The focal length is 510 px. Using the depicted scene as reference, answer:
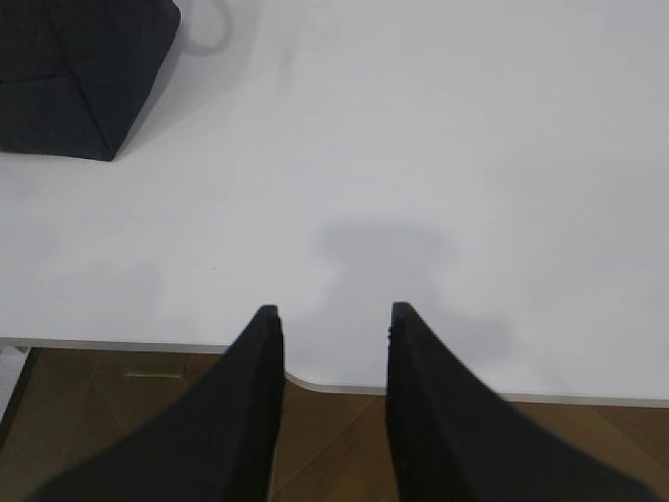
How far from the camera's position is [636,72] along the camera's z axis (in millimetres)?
510

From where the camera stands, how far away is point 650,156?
449 millimetres

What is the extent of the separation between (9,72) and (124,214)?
5.17 inches

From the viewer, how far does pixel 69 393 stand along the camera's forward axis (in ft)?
3.637

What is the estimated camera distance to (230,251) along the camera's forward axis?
409 mm

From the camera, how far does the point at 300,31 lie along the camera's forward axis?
22.28 inches

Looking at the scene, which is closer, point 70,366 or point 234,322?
point 234,322

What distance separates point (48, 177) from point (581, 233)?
0.455 m

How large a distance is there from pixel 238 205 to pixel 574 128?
0.310 meters

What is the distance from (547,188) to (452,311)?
0.145 metres

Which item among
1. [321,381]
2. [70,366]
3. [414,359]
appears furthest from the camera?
[70,366]

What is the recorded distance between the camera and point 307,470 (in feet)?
3.283

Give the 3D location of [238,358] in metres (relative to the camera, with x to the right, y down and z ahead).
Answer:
(-0.018, 0.023, 0.094)

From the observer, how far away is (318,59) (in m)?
0.539

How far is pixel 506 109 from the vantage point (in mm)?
488

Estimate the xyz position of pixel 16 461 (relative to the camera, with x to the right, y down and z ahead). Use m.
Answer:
(-0.645, 0.463, 1.037)

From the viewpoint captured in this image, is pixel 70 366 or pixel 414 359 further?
pixel 70 366

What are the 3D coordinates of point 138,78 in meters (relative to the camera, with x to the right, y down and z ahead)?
(-0.179, -0.138, 0.466)

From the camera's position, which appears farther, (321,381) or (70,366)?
(70,366)

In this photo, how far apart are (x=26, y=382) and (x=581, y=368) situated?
1.153 m

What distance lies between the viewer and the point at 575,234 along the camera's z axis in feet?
1.333

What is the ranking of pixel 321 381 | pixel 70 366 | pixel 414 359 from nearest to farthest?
pixel 414 359 → pixel 321 381 → pixel 70 366

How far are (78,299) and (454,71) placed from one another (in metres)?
0.401
